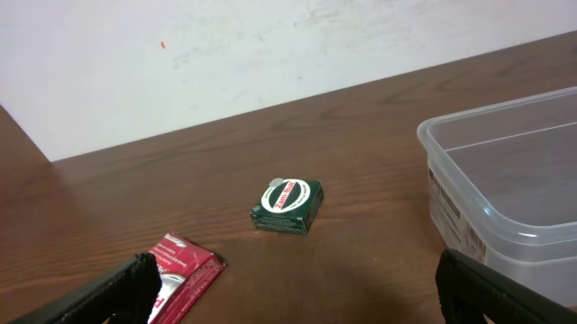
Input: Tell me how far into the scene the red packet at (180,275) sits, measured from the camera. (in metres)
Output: The camera sees the red packet at (180,275) at a depth of 0.261 metres.
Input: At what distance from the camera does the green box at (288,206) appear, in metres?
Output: The depth of the green box at (288,206) is 0.314 metres.
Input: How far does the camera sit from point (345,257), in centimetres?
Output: The camera is separated from point (345,257) by 27.7 centimetres.
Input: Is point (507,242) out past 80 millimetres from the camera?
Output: Yes
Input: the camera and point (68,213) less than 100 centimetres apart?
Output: Yes
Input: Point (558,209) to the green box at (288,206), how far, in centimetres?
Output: The segment joining point (558,209) and the green box at (288,206) has a length of 25.1 centimetres.
